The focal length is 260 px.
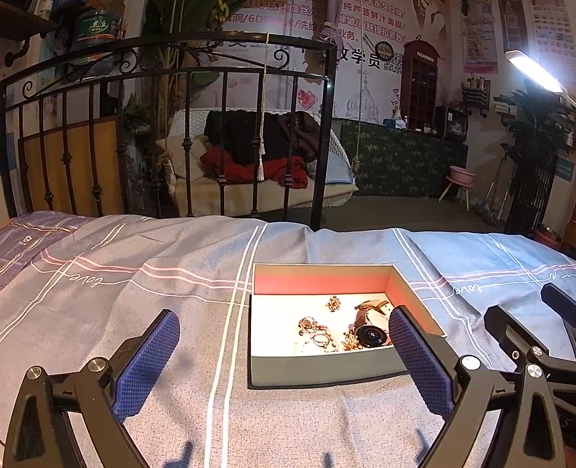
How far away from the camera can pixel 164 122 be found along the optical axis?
67.10 inches

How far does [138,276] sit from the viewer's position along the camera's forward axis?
1.049 ft

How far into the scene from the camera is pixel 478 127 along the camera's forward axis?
243.9 cm

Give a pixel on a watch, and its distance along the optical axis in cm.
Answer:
(370, 326), 29.2 cm

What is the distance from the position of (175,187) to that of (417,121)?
2789mm

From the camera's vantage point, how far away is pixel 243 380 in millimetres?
217

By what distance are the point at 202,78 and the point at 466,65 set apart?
3197mm

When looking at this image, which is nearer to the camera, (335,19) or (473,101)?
(335,19)

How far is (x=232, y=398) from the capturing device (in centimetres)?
19.4

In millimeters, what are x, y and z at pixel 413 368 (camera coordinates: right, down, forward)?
(47, 51, 81)

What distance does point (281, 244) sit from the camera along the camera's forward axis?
1.527 ft

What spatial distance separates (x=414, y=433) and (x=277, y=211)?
1.318 metres

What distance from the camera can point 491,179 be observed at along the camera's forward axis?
7.675 ft

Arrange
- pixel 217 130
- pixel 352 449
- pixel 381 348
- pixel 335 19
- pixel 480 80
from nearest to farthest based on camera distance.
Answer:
pixel 352 449
pixel 381 348
pixel 217 130
pixel 335 19
pixel 480 80

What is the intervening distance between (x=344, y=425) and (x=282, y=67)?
86.9cm

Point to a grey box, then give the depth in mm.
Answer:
(320, 369), 209 mm

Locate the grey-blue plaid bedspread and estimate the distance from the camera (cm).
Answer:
(113, 310), 26.0 cm

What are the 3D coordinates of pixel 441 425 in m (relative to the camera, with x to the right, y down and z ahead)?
(0.142, 0.175, 0.162)

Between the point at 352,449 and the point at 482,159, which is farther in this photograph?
the point at 482,159

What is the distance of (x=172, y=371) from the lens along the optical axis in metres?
0.205
